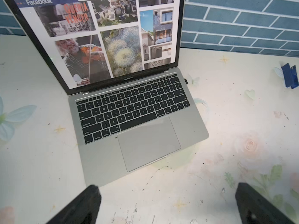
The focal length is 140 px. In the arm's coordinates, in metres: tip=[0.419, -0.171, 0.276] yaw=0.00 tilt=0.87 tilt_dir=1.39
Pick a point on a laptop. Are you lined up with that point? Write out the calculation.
Laptop: at (152, 142)
Where the gripper would land if lowered vertically: (145, 171)
Offset right in the image ≈ 0.012 m
Offset up in the image ≈ 0.062 m
Image right, in the arm's axes = (cos(yaw), sin(yaw)) = (cos(0.00), sin(0.00)) = (1.000, 0.000)
Image up, in the arm's axes = (-sin(yaw), cos(yaw)) = (0.000, 1.000)
Move = offset right × image right + offset up × image up = 0.012 × (1.000, 0.000) + 0.062 × (0.000, 1.000) = (0.012, 0.062) m
Goal = tip + move = (0.419, -0.171) + (0.012, 0.062) = (0.431, -0.109) m
Length of the move = √(0.012² + 0.062²) = 0.063 m
Lined up (within 0.02 m)? 0.063 ≥ 0.02, so no
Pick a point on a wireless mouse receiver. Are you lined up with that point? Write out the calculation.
Wireless mouse receiver: at (185, 81)
Where the gripper would land if lowered vertically: (145, 171)
Offset right in the image ≈ 0.107 m
Offset up in the image ≈ 0.231 m
Image right, in the arm's axes = (cos(yaw), sin(yaw)) = (cos(0.00), sin(0.00)) = (1.000, 0.000)
Image up, in the arm's axes = (-sin(yaw), cos(yaw)) = (0.000, 1.000)
Move = offset right × image right + offset up × image up = 0.107 × (1.000, 0.000) + 0.231 × (0.000, 1.000) = (0.107, 0.231) m
Goal = tip + move = (0.419, -0.171) + (0.107, 0.231) = (0.526, 0.060) m
Length of the move = √(0.107² + 0.231²) = 0.255 m
Lined up (within 0.02 m)? 0.255 ≥ 0.02, so no
